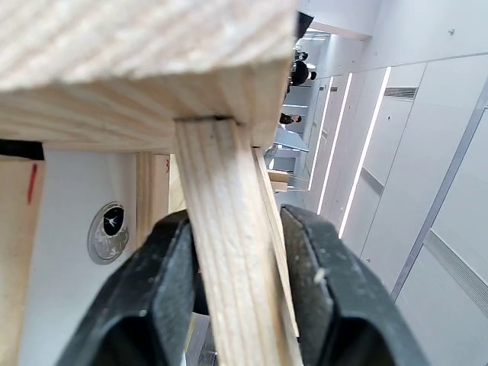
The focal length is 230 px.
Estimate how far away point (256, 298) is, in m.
0.072
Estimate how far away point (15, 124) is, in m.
0.076
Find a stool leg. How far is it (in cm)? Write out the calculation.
Location: (229, 252)
Edge pixels: (196, 251), (270, 236)
Apparent size = sqrt((270 - 196)^2 + (251 - 236)^2) = 76 px
Actual size: about 2.4 cm
Depth = focal length * actual size / apparent size = 230 * 2.4 / 76 = 7.3 cm
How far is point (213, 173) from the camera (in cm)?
7.2
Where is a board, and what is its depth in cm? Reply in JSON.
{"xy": [136, 62], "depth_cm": 4.7}
